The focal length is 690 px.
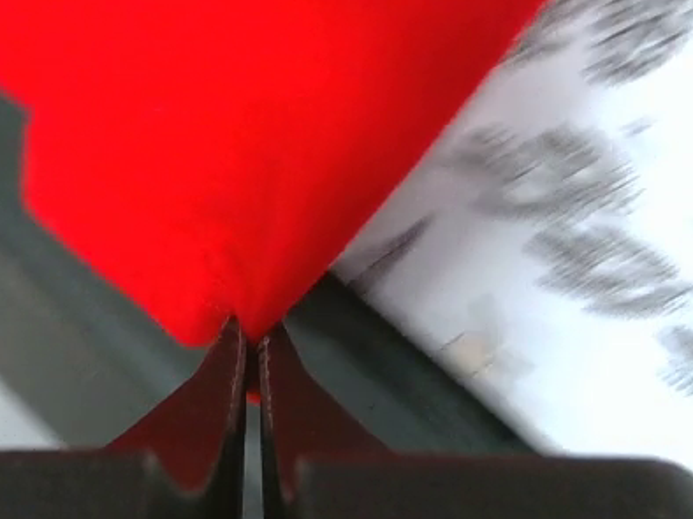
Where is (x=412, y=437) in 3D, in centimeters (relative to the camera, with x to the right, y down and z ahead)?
(1.5, 4.1, 16.4)

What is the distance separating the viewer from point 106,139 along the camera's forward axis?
0.493ft

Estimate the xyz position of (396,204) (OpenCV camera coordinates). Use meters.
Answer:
(0.010, -0.011, 0.141)

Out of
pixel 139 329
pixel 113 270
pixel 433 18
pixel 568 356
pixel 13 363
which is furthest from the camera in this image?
pixel 13 363

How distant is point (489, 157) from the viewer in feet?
0.421

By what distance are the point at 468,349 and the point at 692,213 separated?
4.9 cm

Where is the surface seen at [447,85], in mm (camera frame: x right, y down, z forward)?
(17, -31, 124)

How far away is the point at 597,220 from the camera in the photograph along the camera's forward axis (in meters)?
0.125

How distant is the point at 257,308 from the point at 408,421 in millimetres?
47

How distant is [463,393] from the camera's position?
15.3 centimetres

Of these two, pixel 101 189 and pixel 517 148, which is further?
pixel 101 189

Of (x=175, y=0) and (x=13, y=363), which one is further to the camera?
(x=13, y=363)

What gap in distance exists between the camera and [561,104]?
12.0 cm

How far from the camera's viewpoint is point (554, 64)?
11.7 centimetres

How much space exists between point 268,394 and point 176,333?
6.6cm

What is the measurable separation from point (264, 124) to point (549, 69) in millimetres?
52

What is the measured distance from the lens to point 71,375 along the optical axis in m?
0.212

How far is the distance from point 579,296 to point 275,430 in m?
0.070

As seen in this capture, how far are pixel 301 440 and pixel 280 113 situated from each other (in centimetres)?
7.0

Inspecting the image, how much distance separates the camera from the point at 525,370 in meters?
0.143

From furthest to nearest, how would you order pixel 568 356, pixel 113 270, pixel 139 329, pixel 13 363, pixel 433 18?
pixel 13 363 → pixel 139 329 → pixel 113 270 → pixel 568 356 → pixel 433 18

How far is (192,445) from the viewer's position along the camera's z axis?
80 mm

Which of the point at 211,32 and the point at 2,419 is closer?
the point at 211,32
